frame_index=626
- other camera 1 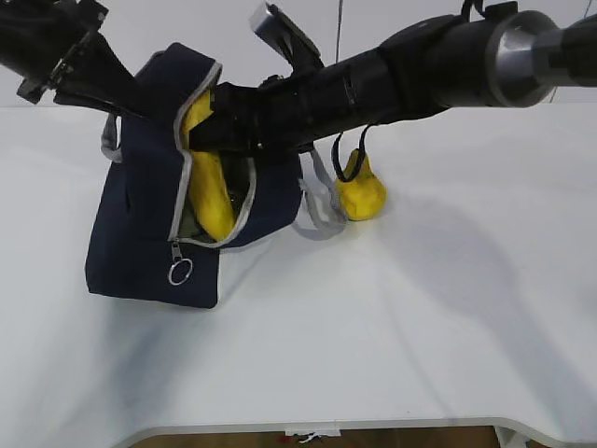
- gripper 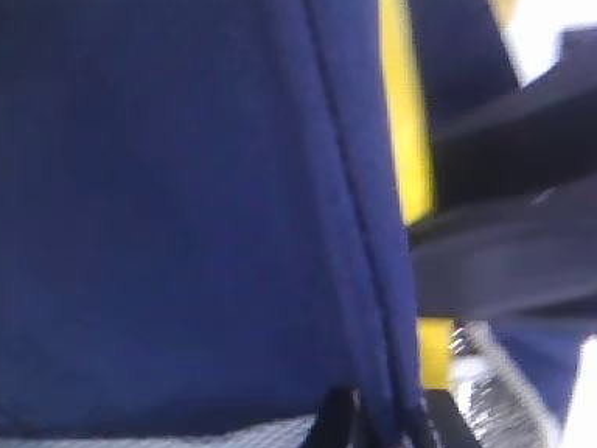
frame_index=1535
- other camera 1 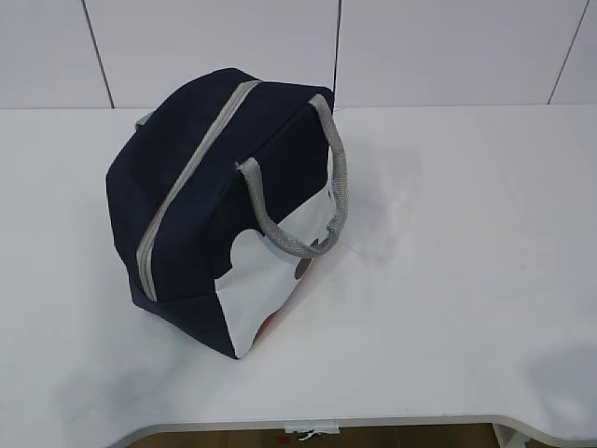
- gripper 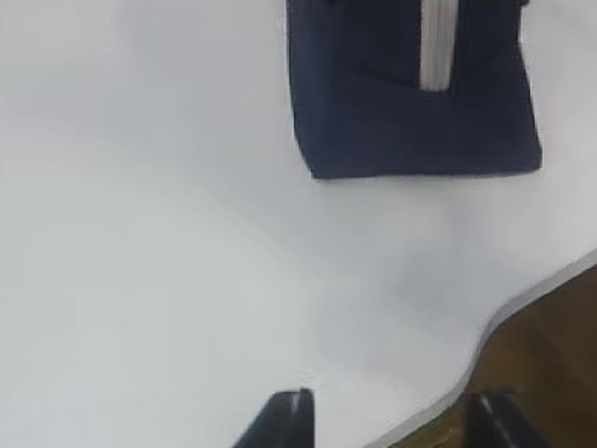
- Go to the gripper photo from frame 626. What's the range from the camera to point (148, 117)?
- It's about 13.6 centimetres away.
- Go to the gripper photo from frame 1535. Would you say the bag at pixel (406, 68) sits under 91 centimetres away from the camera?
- yes
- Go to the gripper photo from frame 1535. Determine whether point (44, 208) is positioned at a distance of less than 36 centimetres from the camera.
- no
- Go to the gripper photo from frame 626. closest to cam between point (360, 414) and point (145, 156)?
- It's point (360, 414).
